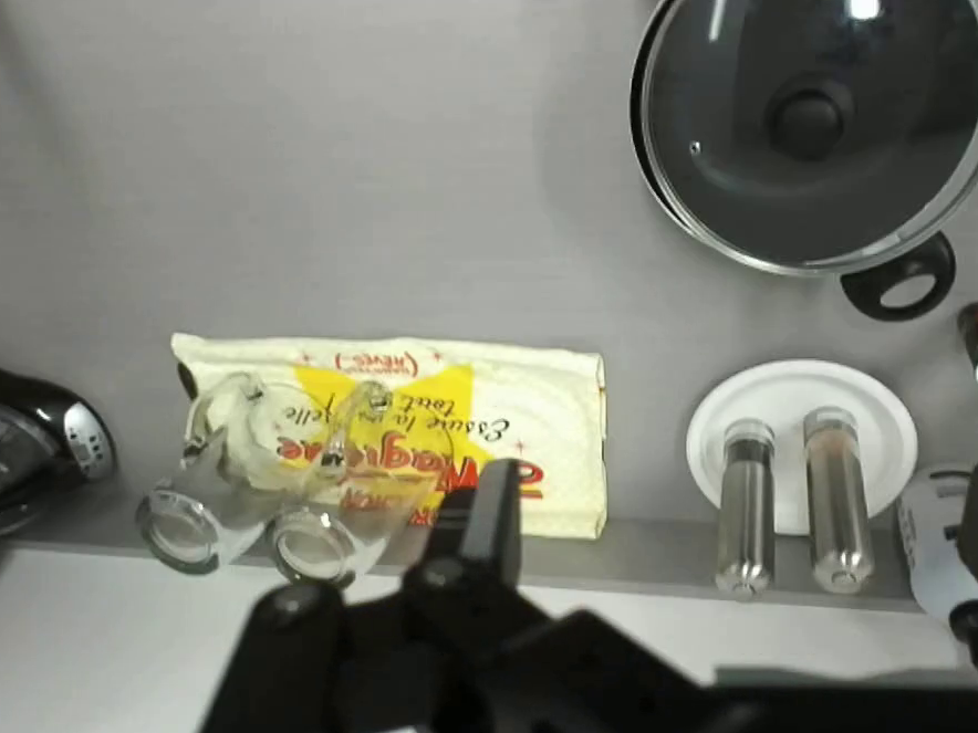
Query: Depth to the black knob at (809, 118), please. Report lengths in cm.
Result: ~53.3 cm
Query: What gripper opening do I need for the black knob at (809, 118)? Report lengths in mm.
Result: ~49 mm
